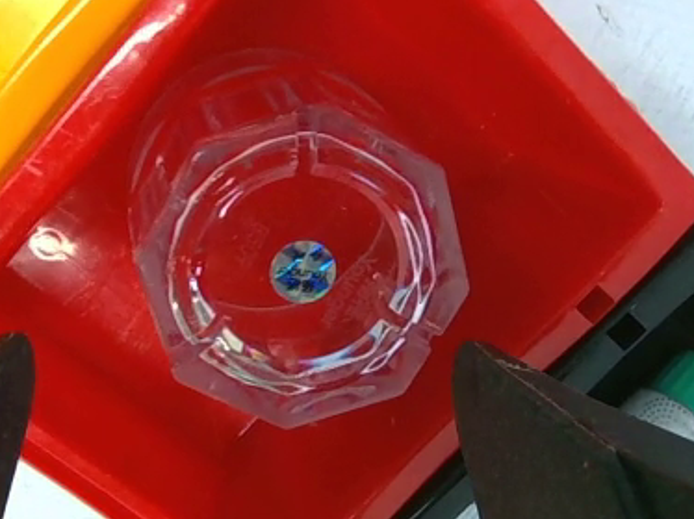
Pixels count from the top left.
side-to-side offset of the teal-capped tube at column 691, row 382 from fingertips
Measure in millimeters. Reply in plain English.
Seen from the wrist camera, the teal-capped tube at column 691, row 382 is offset from the fingertips by 145 millimeters right.
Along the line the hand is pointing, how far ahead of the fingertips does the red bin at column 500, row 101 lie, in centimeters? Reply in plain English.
Projected onto the approach axis, the distance from the fingertips to the red bin at column 500, row 101 comes to 7.1 centimeters.
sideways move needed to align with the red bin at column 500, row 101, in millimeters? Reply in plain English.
In the left-right direction, the red bin at column 500, row 101 is displaced from the claw by 66 millimeters right.
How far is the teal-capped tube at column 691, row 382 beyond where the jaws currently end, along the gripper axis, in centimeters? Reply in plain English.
Along the tool axis, the teal-capped tube at column 691, row 382 sits beyond the tool tip by 4.0 centimeters.
